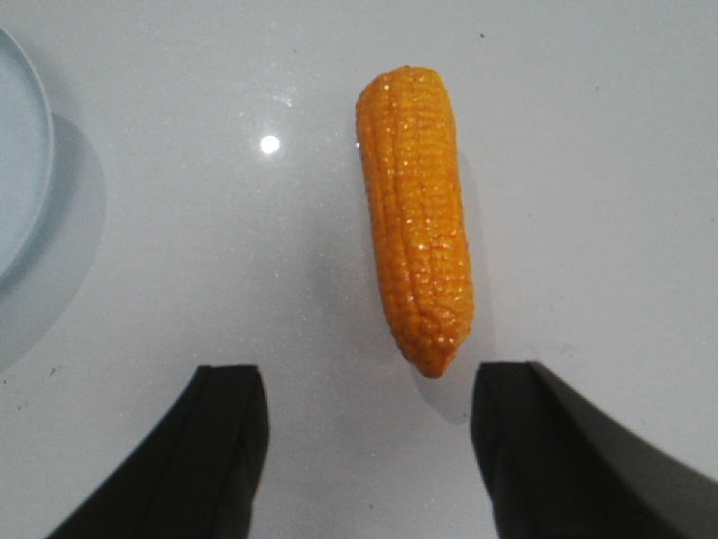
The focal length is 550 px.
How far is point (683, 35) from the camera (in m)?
0.28
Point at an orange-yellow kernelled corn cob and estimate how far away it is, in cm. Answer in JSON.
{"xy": [405, 117], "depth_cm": 22.7}
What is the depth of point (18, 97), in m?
0.30
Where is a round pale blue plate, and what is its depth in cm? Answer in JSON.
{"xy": [26, 118], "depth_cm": 30.0}
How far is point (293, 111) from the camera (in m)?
0.29
